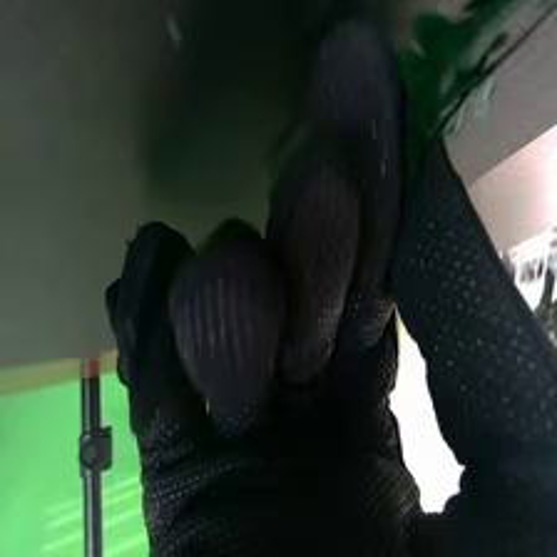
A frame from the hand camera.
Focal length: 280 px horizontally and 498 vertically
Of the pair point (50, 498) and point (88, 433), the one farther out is point (50, 498).
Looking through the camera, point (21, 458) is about ninety-one centimetres away.
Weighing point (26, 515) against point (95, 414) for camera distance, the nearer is point (95, 414).
